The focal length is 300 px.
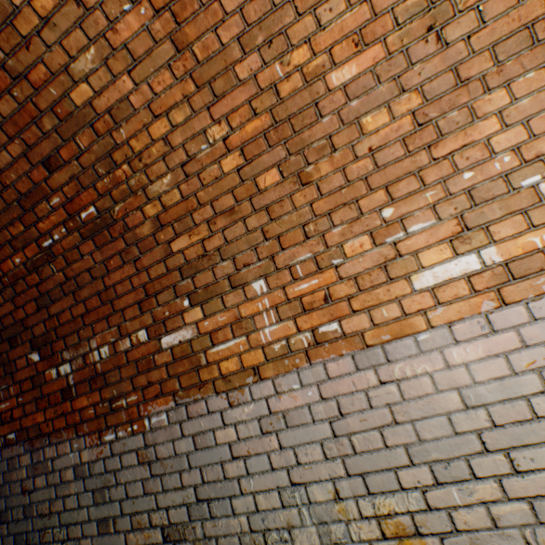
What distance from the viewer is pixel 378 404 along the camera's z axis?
4.73ft

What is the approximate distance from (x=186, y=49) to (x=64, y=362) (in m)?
2.30

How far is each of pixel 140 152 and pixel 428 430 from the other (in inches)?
85.9

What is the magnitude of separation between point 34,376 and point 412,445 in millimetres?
2772

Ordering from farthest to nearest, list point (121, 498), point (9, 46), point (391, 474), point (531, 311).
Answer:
point (121, 498) → point (9, 46) → point (391, 474) → point (531, 311)

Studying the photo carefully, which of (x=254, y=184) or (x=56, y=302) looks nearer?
(x=254, y=184)

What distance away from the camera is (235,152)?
5.72ft

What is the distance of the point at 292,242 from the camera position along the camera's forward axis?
169 cm

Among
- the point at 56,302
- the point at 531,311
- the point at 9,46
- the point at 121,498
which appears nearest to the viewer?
the point at 531,311

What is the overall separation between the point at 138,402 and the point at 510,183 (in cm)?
244

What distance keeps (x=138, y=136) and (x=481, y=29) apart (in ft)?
6.04

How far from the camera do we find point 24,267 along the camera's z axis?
233cm

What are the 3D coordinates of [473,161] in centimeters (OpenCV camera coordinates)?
(94, -52, 139)

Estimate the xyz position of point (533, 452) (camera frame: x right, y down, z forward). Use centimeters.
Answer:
(107, 74, 120)

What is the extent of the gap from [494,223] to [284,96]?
1.22 metres

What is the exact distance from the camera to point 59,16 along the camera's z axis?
1586mm

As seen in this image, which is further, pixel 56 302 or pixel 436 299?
pixel 56 302

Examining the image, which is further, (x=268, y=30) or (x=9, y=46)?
(x=9, y=46)

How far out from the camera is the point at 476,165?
139cm

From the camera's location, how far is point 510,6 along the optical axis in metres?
1.32

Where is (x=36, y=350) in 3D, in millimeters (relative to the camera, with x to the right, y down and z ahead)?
(-1903, 630, 2402)

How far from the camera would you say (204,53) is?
1611 mm

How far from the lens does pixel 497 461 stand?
1.24 m
